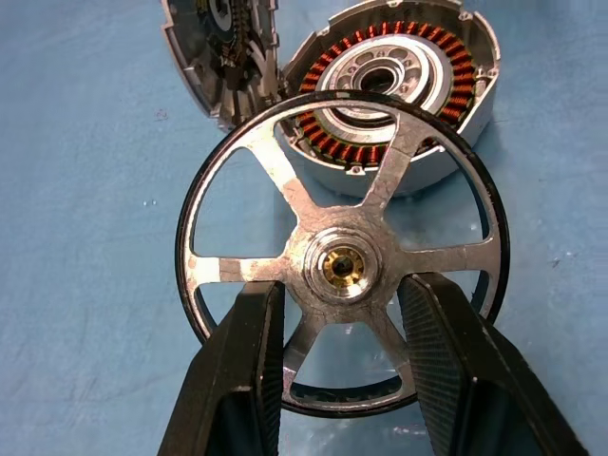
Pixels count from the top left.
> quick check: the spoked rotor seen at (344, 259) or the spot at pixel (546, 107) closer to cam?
The spoked rotor seen at (344, 259)
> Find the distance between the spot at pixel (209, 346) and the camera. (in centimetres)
7.2 cm
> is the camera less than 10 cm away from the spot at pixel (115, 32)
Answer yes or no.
No
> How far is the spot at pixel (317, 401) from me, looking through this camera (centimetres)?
11.6 cm
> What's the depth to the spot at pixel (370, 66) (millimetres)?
158 mm
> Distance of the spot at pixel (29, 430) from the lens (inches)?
7.1 in
